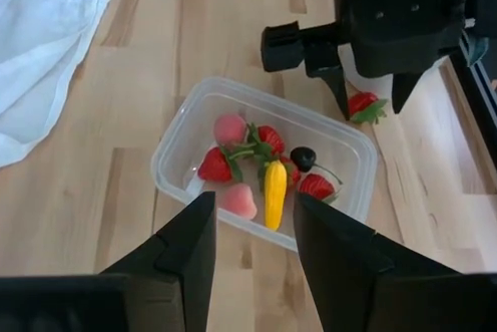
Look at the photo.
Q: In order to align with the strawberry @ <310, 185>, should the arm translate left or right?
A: right
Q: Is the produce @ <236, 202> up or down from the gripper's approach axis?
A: down
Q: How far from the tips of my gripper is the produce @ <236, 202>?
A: 17.6 centimetres
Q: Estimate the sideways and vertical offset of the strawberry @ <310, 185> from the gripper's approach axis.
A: right 5.9 centimetres, down 7.5 centimetres
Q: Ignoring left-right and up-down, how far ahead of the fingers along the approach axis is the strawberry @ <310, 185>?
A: 16.6 centimetres
